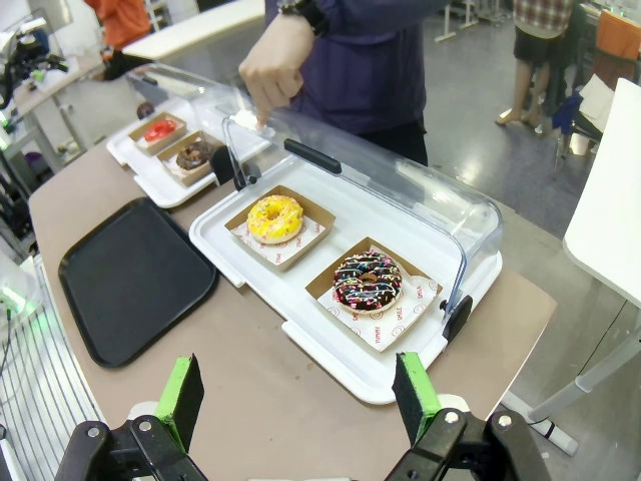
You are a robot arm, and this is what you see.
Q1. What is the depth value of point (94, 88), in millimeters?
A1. 2509 millimeters.

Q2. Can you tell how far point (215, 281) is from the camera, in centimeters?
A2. 55.5 centimeters.

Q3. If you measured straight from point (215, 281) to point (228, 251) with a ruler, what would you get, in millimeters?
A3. 58 millimeters.

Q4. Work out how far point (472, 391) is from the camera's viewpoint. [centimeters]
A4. 40.5 centimeters.

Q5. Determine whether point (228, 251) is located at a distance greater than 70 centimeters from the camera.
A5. Nope.

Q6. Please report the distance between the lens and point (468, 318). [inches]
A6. 18.5 inches.

